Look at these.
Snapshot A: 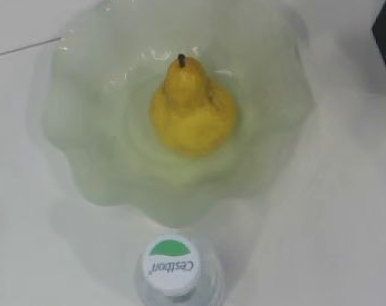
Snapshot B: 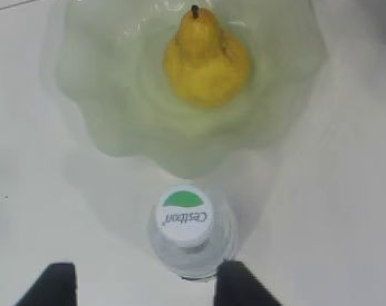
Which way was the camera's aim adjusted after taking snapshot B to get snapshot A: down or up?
up
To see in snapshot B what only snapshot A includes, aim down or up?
up
